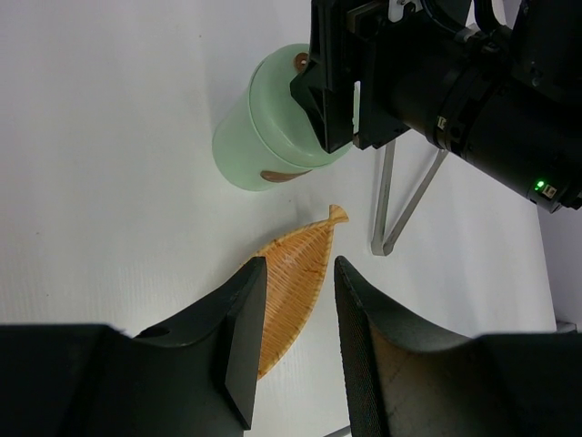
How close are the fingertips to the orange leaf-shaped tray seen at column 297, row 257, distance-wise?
30 cm

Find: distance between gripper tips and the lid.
18 cm

